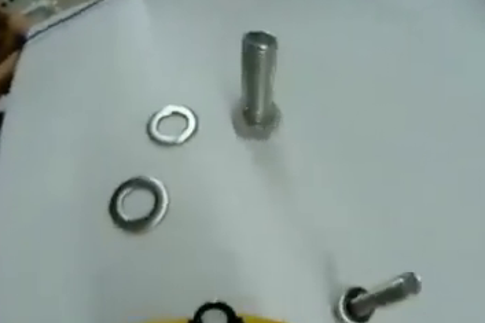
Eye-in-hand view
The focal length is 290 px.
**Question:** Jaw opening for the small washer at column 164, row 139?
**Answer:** 35 mm

